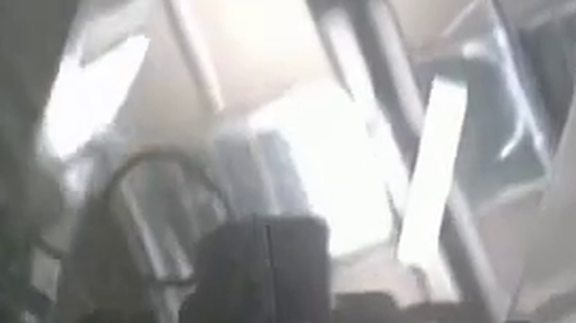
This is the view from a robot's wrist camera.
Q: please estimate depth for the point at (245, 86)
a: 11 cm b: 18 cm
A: b
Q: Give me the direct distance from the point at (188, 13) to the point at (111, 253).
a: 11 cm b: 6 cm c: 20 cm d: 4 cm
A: b
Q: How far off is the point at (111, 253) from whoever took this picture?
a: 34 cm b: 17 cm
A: b
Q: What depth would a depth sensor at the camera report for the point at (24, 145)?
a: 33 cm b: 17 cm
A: b
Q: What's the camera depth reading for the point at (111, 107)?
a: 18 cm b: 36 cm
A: a
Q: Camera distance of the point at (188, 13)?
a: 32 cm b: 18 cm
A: b
